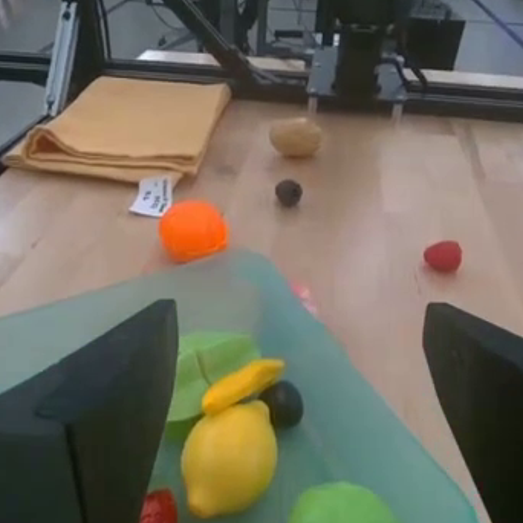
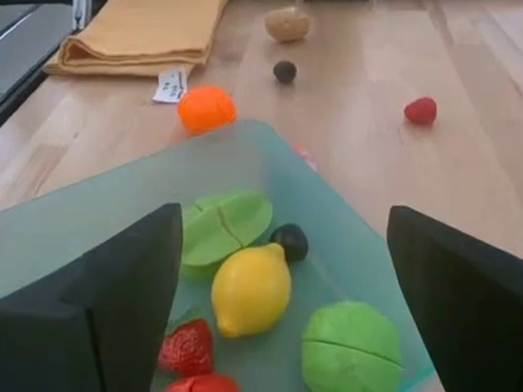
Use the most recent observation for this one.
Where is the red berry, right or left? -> right
